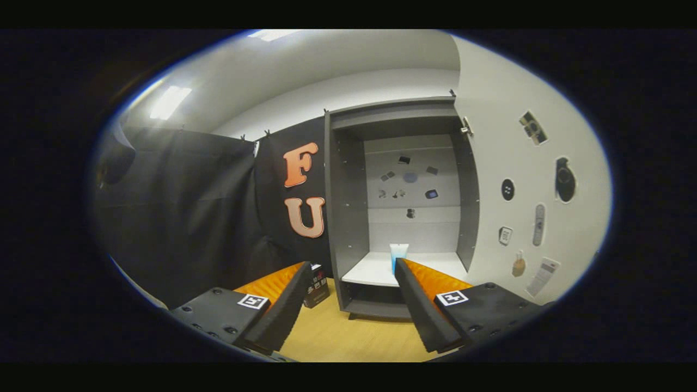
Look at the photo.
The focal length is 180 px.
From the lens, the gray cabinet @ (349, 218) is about 23 in away.
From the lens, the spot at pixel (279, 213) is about 46 in away.
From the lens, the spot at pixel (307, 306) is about 24 in away.
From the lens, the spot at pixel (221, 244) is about 37 in away.
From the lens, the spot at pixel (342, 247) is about 21 in away.
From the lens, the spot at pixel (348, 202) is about 23 in away.
